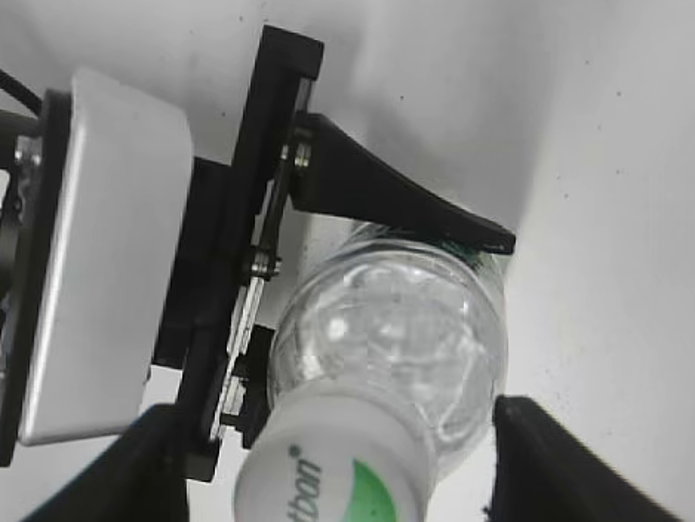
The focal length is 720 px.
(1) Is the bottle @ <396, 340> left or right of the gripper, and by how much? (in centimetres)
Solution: 1.3 cm to the right
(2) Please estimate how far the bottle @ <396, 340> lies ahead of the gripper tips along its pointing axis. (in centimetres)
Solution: about 4.1 cm
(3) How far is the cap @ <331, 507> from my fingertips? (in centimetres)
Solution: about 1.0 cm
